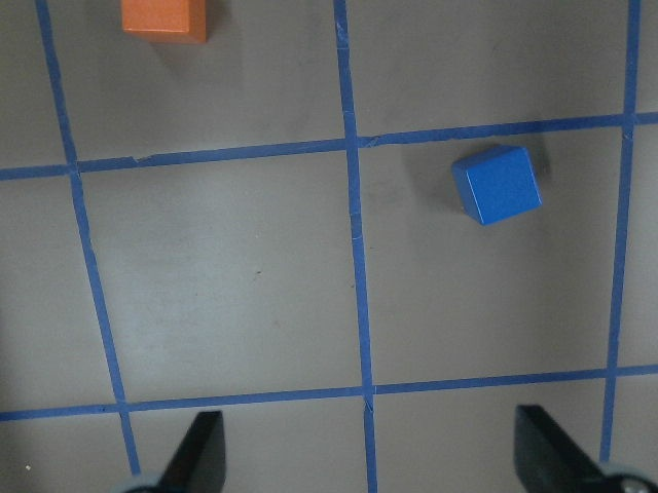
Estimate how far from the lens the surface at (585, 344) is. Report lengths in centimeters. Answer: Its depth is about 45.8 cm.
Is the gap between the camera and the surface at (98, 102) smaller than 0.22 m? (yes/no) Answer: No
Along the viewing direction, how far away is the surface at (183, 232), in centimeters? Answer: I'd estimate 43.4 cm.
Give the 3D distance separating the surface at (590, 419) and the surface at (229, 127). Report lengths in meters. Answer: Around 0.448 m.
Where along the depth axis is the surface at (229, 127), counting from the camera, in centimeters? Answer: About 41.1 cm from the camera.
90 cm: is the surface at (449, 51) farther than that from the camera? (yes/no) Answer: No
